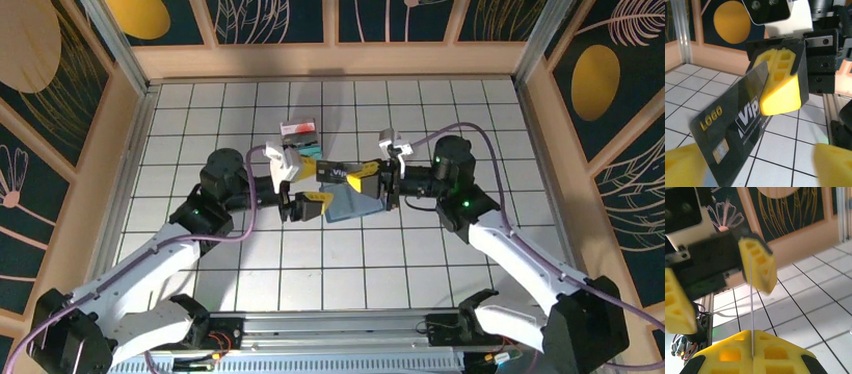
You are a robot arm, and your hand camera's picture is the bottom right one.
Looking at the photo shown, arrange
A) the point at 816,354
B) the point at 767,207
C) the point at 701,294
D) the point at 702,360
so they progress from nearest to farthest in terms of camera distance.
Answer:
the point at 702,360, the point at 701,294, the point at 816,354, the point at 767,207

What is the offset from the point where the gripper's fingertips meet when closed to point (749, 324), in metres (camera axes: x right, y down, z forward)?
(-0.025, 0.108, 0.400)

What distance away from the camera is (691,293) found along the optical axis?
0.592 ft

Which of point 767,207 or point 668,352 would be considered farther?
point 767,207

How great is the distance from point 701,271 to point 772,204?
23.88 inches

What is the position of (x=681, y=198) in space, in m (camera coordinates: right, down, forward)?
(-0.065, -0.070, 0.126)

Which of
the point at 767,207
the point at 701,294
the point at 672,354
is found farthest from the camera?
the point at 767,207

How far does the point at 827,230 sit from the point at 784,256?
247 millimetres

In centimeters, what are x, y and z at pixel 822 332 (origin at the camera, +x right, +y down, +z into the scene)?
(16.0, 13.0, 39.6)

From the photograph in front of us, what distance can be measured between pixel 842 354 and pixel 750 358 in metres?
0.35

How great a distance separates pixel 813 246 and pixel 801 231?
10.7cm

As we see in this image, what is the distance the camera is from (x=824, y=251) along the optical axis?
2.368ft

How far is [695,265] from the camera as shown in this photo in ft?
0.55

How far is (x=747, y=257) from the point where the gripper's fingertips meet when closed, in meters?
0.08

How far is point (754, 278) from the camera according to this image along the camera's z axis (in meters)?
0.16

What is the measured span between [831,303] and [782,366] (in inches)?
17.94

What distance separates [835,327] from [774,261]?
33.2 centimetres

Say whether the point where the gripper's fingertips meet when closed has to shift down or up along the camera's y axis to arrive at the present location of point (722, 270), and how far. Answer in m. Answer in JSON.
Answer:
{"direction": "up", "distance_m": 0.048}

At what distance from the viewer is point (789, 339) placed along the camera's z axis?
40.5 cm

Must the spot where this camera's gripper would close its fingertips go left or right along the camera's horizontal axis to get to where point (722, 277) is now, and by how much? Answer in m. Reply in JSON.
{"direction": "left", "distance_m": 0.042}

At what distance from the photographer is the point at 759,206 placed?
2.181 ft

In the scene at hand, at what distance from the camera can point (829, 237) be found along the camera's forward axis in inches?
31.63

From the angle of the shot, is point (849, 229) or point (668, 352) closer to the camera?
point (668, 352)

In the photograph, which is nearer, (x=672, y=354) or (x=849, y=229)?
(x=672, y=354)

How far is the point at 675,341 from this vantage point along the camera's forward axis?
1.690 ft

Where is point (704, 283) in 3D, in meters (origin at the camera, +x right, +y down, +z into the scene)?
(-0.065, 0.003, 0.184)

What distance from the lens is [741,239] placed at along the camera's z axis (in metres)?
0.17
